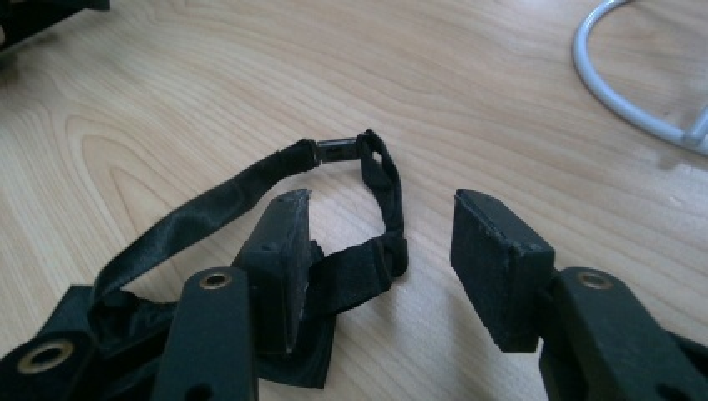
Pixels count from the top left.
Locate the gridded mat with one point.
not visible
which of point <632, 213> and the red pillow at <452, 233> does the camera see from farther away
red pillow not found
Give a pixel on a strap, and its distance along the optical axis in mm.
<371, 263>, 98 mm
